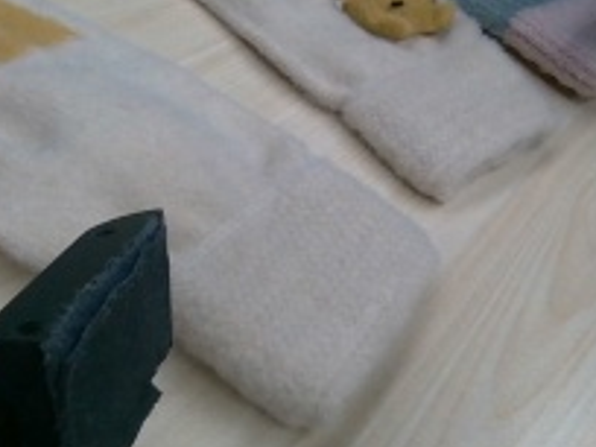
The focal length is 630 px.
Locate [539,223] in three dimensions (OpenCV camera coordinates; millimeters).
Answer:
(87, 0, 222)

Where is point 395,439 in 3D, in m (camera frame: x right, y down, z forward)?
(0.026, 0.056, 0.163)

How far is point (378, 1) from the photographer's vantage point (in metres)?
0.245

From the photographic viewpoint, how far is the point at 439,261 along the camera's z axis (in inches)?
7.39

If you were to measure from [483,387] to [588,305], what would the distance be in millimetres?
54

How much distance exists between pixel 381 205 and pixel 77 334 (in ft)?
0.435

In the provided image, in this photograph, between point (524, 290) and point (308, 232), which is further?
point (524, 290)

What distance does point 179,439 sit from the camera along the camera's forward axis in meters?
0.154

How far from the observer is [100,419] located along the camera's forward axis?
2.99 inches

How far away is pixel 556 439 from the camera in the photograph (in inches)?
6.73

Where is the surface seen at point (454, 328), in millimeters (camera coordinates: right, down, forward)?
(47, 31, 188)

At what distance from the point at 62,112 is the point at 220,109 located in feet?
0.161

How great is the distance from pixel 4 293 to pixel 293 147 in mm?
91

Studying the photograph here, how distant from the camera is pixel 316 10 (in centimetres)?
25.8

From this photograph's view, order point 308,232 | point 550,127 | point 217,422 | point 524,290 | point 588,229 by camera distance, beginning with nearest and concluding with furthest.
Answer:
point 217,422
point 308,232
point 524,290
point 588,229
point 550,127

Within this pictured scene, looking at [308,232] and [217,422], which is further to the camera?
[308,232]

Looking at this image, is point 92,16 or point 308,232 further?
point 92,16

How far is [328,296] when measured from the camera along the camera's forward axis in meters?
0.167

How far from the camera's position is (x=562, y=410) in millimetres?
177

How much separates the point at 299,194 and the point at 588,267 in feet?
0.347

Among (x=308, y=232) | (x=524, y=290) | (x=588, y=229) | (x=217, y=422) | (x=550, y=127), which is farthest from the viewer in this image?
(x=550, y=127)

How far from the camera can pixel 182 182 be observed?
0.178 metres

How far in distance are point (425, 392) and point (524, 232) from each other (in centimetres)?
7.7
